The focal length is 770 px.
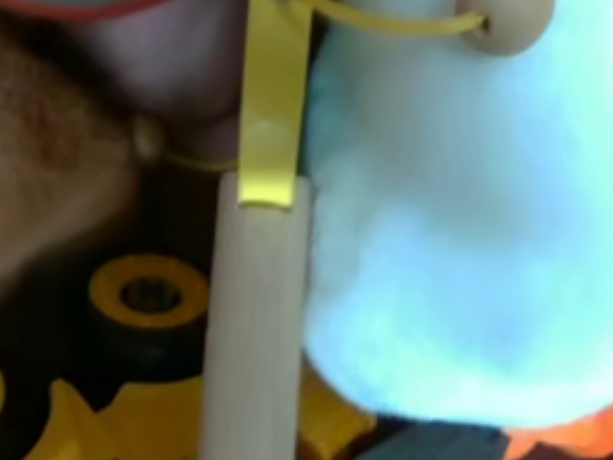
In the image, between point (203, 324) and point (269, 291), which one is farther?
point (203, 324)

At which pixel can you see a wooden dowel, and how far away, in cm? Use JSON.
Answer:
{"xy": [241, 388], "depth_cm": 11.0}

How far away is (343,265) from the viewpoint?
0.362 feet

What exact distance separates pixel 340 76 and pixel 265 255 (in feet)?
0.09

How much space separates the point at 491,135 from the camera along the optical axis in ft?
0.33

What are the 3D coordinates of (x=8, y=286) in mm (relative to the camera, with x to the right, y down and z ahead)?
(-47, 9, 124)

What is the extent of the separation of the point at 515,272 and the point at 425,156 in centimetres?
2.0

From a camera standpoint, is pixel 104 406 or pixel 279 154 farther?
pixel 104 406

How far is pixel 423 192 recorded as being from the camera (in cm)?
10.5

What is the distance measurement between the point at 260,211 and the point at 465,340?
0.04m

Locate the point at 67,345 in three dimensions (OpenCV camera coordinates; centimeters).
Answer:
(-4.2, 2.1, 13.6)

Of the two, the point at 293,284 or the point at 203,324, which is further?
the point at 203,324

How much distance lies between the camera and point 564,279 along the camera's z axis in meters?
0.10

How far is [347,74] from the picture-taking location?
4.22 inches

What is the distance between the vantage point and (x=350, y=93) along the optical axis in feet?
0.35

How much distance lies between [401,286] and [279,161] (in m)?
0.02

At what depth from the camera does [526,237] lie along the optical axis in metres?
0.10

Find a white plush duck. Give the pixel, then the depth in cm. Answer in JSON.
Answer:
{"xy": [496, 185], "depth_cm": 10.3}

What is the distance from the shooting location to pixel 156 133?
0.437 ft
